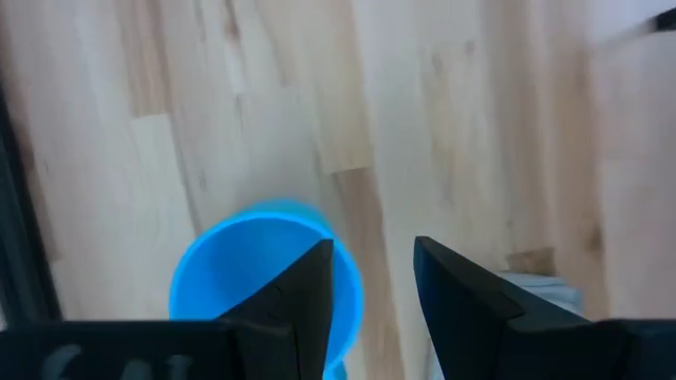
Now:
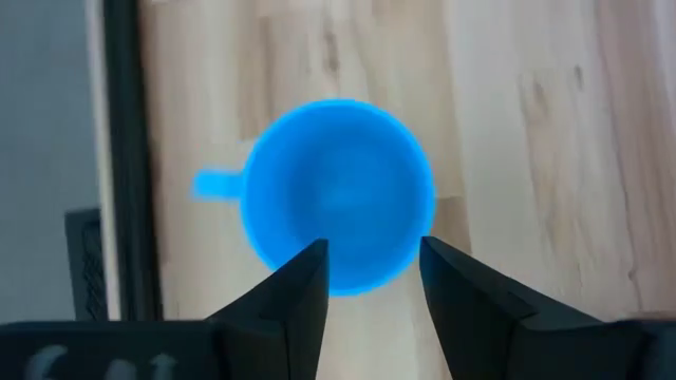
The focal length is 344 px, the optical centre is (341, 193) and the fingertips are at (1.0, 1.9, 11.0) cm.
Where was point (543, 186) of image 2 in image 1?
[442, 152]
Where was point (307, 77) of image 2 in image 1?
[205, 43]
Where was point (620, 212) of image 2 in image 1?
[502, 172]
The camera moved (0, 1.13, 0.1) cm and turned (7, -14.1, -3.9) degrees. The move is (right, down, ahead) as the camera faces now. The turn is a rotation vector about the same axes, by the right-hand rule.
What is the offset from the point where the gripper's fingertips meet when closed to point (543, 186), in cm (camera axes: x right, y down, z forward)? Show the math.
In image 1: (442, 152)
Lens distortion: small
Without the rotation = (442, 152) rotated by (-7, 14.1, 3.9) degrees = (544, 203)
Parallax in y = 203 - 186 = 17 px
Pixels from centre = 203 - 193 = 10 px
Depth = (focal length · move down - pixels from centre · move ahead) / parallax = (344 · 1.13 - 10 · 0.1) / 17 = (388.72 - 1) / 17 = 387.72 / 17 = 22.8 cm
Right of the camera = (x - centre x) · depth / focal length = (543 - 341) · 22.8 / 344 = 13.4 cm
Down from the camera = (y - centre y) · depth / focal length = (186 - 193) · 22.8 / 344 = -0.5 cm
Offset = (right, down, depth) - fingertips = (13.4, -0.5, 22.8) - (1.0, 1.9, 11.0) = (12.4, -2.4, 11.8) cm
Is that point where the fingertips would close? no
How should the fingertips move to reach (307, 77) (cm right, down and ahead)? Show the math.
In image 1: (205, 43)
Lens distortion: small
Without the rotation = (205, 43) rotated by (-7, 14.1, 3.9) degrees = (307, 93)
Parallax in y = 93 - 77 = 16 px
Pixels from centre = 93 - 193 = -100 px
Depth = (focal length · move down - pixels from centre · move ahead) / parallax = (344 · 1.13 - (-100) · 0.1) / 16 = (388.72 - (-10)) / 16 = 398.72 / 16 = 24.9 cm
Right of the camera = (x - centre x) · depth / focal length = (307 - 341) · 24.9 / 344 = -2.5 cm
Down from the camera = (y - centre y) · depth / focal length = (77 - 193) · 24.9 / 344 = -8.4 cm
Offset = (right, down, depth) - fingertips = (-2.5, -8.4, 24.9) - (1.0, 1.9, 11.0) = (-3.5, -10.3, 13.9) cm
Is that point where the fingertips would close? no
